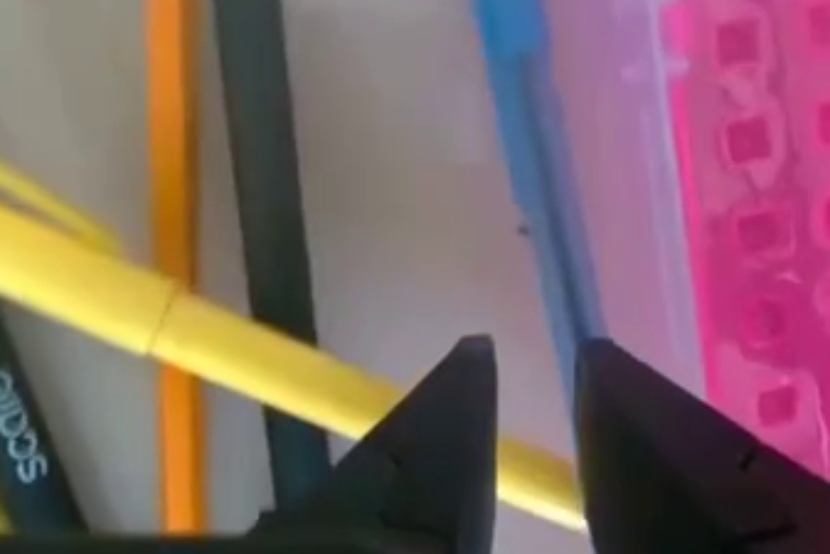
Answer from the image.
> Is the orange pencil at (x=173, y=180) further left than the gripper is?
yes
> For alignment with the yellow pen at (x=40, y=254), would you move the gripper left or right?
For the yellow pen at (x=40, y=254), it's left.
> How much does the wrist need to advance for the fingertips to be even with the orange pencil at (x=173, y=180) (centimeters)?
I'd say 1.9 cm.
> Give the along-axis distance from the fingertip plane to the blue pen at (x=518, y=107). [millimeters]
Around 36 mm to go.
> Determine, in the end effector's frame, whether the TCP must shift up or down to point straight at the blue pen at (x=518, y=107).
Move up.
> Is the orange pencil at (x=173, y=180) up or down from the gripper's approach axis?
You'd move up.
